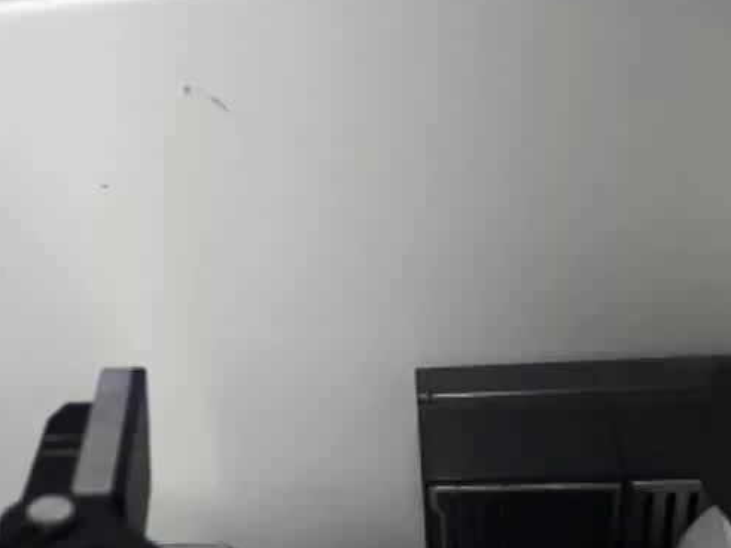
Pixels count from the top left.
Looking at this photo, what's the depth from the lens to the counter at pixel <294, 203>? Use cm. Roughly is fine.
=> Around 41 cm
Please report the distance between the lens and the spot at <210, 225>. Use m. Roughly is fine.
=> Around 0.41 m
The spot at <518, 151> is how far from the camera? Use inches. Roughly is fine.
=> Around 16 in
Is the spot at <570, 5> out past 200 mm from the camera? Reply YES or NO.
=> YES
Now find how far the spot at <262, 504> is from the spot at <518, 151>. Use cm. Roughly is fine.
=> Around 22 cm
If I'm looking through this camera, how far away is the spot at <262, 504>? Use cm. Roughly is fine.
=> Around 49 cm
